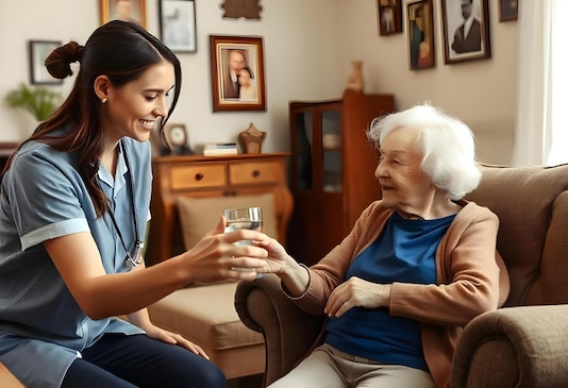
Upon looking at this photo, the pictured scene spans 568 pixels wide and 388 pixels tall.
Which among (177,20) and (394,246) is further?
(177,20)

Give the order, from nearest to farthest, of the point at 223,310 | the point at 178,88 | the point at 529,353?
the point at 529,353
the point at 178,88
the point at 223,310

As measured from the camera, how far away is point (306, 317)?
89.9 inches

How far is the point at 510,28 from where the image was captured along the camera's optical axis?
414 centimetres

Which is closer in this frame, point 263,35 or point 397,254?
point 397,254

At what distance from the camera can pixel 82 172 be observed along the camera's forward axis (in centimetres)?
179

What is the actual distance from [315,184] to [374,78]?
77 cm

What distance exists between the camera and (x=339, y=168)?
4.80 m

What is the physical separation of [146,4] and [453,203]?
3.12 meters

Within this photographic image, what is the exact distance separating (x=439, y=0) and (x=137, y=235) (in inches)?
121

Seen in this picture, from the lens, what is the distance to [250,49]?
17.0ft

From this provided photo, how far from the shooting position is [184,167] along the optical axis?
4611mm

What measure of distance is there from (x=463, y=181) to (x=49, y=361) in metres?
1.13

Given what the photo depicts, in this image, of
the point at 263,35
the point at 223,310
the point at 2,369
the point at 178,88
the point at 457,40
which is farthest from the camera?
the point at 263,35

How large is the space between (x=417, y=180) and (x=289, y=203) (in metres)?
2.71

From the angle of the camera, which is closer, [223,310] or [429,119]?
[429,119]

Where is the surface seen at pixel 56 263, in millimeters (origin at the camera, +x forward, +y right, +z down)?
(1654, -460, 140)

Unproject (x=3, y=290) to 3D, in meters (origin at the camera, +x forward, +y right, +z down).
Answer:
(1.76, -0.61, 0.21)

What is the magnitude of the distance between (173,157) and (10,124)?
91 centimetres

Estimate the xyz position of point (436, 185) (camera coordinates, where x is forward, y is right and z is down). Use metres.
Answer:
(2.15, 0.40, -0.02)

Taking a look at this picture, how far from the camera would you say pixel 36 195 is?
1684mm

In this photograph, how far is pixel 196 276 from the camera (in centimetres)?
151

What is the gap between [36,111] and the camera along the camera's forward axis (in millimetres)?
4454
